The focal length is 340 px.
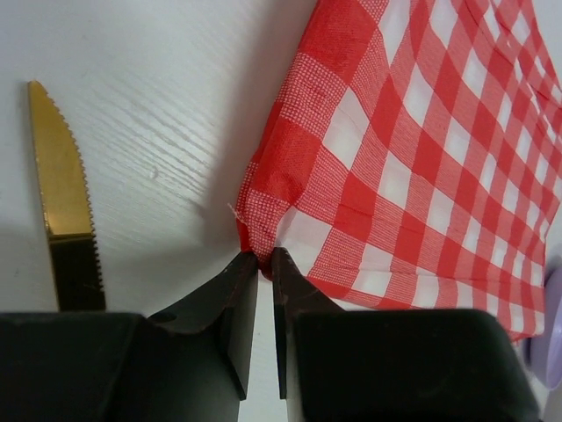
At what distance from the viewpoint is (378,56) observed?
0.175 metres

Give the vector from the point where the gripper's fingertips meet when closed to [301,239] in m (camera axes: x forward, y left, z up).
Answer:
(0.015, -0.015, 0.005)

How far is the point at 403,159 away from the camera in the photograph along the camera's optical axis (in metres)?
0.218

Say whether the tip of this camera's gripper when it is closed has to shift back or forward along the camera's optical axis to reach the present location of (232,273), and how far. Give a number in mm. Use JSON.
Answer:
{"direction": "back", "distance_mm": 39}

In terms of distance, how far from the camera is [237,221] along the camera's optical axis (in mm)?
149

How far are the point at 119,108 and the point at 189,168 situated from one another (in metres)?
0.033

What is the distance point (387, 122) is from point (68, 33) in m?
0.159

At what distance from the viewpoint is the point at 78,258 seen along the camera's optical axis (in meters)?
0.116

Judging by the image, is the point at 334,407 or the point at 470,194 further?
the point at 470,194

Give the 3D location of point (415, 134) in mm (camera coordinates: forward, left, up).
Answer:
(223, -87, 53)

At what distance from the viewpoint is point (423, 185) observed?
0.778ft

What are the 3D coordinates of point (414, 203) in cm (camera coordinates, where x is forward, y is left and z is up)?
(23.2, -8.9, 0.8)

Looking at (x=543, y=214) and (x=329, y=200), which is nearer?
(x=329, y=200)

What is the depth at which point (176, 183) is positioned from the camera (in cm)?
13.6

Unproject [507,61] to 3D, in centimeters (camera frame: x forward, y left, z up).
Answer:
(28.9, -19.0, 13.2)

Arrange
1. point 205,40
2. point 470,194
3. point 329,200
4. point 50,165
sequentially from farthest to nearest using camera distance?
point 470,194
point 329,200
point 205,40
point 50,165

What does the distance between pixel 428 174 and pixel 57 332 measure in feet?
0.800

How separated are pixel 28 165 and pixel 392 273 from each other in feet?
0.640

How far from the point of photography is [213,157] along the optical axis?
0.475ft

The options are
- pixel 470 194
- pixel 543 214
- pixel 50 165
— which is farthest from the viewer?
pixel 543 214

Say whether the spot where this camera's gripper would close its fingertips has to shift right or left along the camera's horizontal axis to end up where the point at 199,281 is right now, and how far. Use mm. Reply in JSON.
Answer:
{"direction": "left", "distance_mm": 30}

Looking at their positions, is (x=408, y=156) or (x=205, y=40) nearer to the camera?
(x=205, y=40)

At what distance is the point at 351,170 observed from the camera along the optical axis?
183 mm

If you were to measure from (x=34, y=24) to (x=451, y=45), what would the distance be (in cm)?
24.0

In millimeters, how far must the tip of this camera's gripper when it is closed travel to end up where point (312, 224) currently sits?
29

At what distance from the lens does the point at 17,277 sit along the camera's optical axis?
108mm
